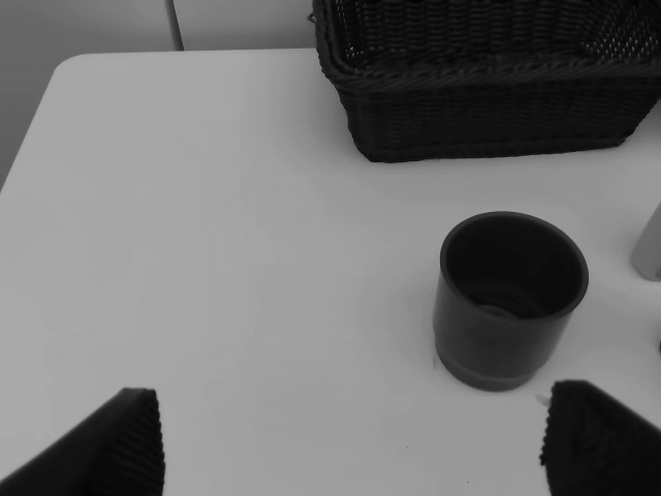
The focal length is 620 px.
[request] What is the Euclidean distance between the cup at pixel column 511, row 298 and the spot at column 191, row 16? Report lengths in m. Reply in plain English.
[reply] Best guess: 0.465 m.
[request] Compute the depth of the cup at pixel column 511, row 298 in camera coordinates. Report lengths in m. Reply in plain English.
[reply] About 0.443 m.
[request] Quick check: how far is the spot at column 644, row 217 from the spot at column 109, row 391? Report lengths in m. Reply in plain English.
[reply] About 0.438 m apart.
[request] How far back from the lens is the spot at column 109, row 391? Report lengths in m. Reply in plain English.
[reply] Looks like 0.417 m.
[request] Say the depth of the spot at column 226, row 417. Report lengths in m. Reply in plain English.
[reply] About 0.402 m from the camera.
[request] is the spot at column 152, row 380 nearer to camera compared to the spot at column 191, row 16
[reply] yes
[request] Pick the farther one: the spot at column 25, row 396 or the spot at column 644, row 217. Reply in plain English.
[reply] I'd go with the spot at column 644, row 217.
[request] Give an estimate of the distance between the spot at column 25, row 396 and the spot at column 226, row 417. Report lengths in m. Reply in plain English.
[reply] Just about 0.130 m.
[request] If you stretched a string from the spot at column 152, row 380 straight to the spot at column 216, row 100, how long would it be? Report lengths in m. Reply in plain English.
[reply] About 0.303 m, straight-line.
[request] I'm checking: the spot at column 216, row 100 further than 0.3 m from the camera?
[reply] yes
